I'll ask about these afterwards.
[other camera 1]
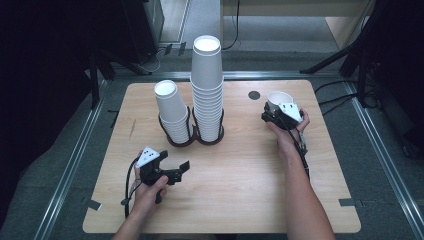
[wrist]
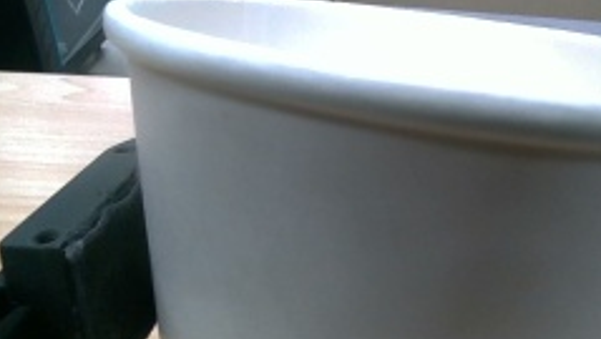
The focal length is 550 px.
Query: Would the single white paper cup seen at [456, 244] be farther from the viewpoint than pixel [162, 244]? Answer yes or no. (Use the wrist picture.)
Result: no
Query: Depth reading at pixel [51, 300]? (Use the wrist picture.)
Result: 0.070 m
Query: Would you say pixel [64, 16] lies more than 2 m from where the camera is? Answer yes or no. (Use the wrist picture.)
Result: no
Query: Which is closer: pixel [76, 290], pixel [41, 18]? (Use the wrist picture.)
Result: pixel [76, 290]
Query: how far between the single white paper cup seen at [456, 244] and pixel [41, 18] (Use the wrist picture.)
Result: 1.579 m
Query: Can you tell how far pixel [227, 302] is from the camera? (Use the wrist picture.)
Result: 0.063 m
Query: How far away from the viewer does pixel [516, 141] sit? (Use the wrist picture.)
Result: 0.044 m
